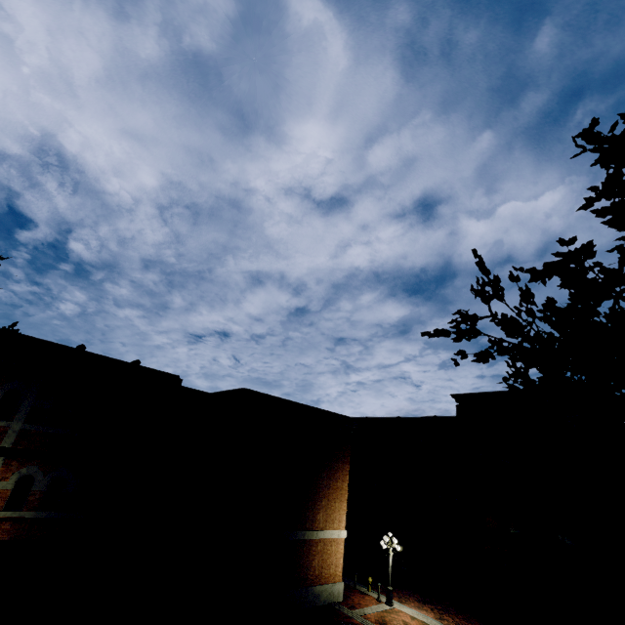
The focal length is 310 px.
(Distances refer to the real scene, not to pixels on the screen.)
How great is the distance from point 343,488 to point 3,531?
1681 centimetres

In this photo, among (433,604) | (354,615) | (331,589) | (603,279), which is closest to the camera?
(603,279)

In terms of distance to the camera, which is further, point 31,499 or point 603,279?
point 31,499

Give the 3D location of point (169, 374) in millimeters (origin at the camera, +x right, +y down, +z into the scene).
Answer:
(-15752, 6827, 34406)

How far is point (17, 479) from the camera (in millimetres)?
11289

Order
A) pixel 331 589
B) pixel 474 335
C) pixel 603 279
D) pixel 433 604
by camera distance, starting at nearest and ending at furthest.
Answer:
pixel 603 279, pixel 474 335, pixel 331 589, pixel 433 604

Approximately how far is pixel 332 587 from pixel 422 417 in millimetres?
22665

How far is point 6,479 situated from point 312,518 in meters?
14.9

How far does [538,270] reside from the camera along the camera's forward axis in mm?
2525

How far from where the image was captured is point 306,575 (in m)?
17.7

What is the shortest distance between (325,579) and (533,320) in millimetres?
21527

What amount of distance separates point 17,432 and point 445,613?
81.9 ft

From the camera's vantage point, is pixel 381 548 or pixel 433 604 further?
pixel 381 548

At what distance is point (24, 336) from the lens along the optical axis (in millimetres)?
27484

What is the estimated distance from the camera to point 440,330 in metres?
4.54

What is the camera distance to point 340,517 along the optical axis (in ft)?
66.2

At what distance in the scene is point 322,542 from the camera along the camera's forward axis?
1889 centimetres

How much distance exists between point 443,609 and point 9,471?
24748mm

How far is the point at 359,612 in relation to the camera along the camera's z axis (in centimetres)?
1736

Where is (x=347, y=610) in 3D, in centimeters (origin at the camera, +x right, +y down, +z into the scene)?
(193, 1659, 1738)

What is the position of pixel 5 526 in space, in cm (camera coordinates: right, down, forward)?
(-1066, 744, 1084)

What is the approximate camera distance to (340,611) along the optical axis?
17203 mm

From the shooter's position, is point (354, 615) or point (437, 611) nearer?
point (354, 615)
